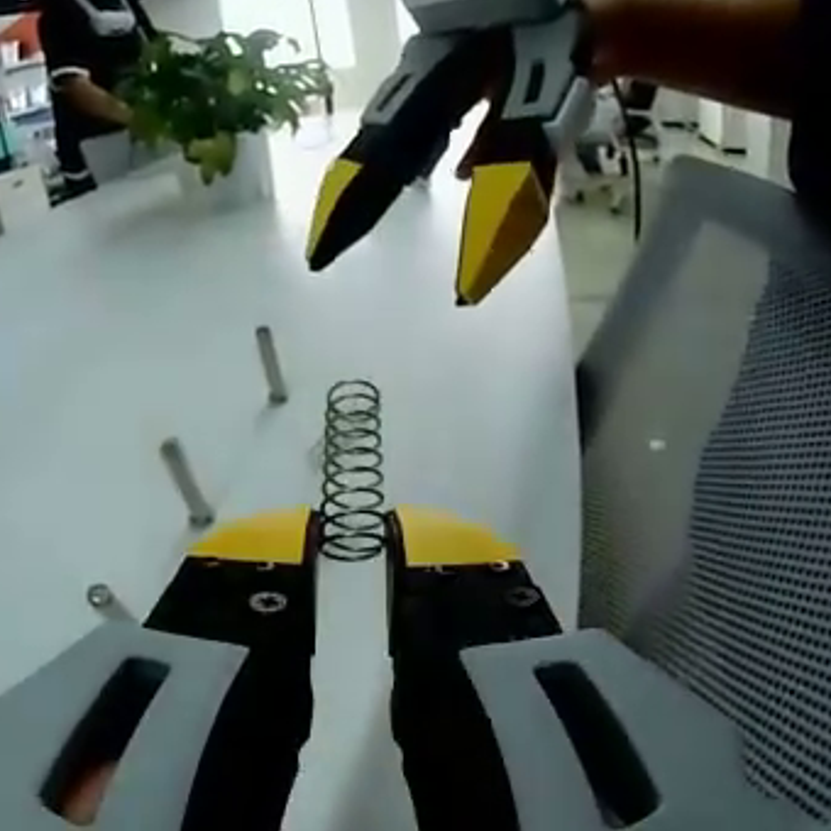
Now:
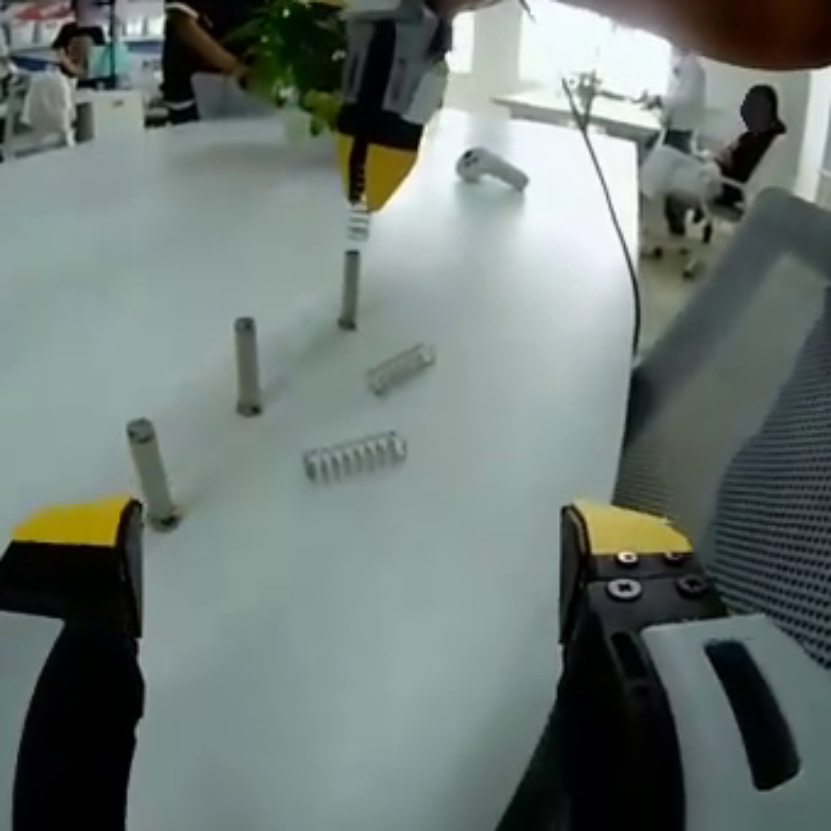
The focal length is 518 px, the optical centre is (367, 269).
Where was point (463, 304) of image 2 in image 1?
[390, 336]
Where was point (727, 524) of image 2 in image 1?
[704, 526]
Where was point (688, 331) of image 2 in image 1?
[625, 315]
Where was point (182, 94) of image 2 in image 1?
[75, 164]
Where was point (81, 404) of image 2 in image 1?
[46, 546]
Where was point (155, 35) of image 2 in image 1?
[40, 104]
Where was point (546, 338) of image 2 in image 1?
[482, 352]
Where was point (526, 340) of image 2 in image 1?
[462, 361]
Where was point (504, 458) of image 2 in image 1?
[465, 502]
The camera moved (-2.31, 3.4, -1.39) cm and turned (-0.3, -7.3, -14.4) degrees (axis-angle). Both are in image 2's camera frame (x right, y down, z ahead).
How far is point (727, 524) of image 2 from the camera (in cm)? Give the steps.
Same point in image 1: (704, 526)
Lens distortion: too large to triangulate
Depth ≈ 16.5 cm
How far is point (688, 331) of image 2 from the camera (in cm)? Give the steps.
Same point in image 1: (625, 315)
Lens distortion: too large to triangulate
Depth ≈ 31.1 cm
